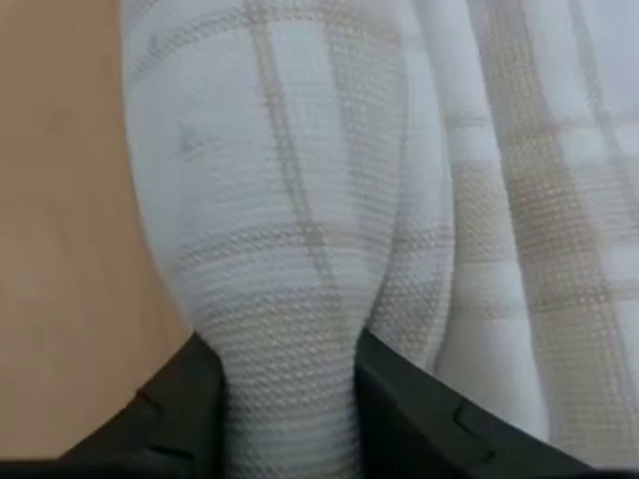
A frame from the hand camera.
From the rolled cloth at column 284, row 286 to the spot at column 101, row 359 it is two inches.
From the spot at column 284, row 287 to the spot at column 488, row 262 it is two inches.
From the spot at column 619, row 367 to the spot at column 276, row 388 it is three inches.
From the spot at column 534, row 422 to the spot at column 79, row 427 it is four inches.
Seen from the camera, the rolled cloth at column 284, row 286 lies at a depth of three inches.
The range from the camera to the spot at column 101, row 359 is four inches.
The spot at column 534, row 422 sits five inches from the camera.
